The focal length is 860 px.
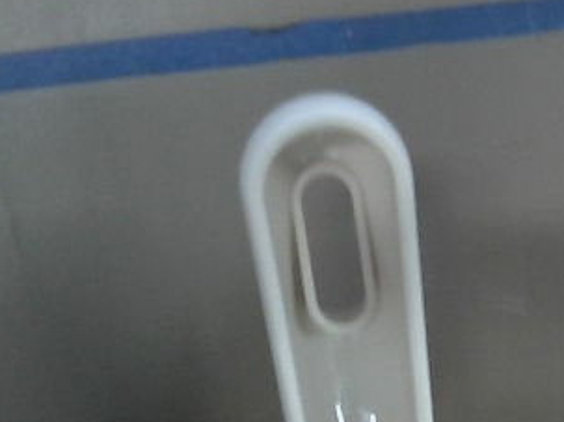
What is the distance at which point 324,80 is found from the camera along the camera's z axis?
0.243 m

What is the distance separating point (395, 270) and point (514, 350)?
4.3cm

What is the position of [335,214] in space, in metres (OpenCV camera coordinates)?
(0.015, 0.001, 0.245)

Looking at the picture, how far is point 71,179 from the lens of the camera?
0.805 ft

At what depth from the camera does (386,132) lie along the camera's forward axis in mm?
244

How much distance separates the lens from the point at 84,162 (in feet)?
0.804

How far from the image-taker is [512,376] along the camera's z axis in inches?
9.73

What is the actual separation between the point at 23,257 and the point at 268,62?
85 mm

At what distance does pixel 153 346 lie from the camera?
24.7 cm

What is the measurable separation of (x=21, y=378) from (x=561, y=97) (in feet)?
0.562

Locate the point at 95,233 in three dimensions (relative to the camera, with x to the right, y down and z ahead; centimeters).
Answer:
(-5.0, 0.7, 24.6)

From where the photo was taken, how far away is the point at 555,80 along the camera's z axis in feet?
0.797

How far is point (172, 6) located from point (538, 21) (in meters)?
0.101

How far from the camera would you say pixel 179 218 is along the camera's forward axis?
246 millimetres

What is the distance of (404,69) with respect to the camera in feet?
0.798

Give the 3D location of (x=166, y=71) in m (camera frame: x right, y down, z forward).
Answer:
(-0.030, -0.037, 0.243)

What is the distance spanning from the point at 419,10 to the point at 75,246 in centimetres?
11.5

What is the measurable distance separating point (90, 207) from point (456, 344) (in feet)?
0.361
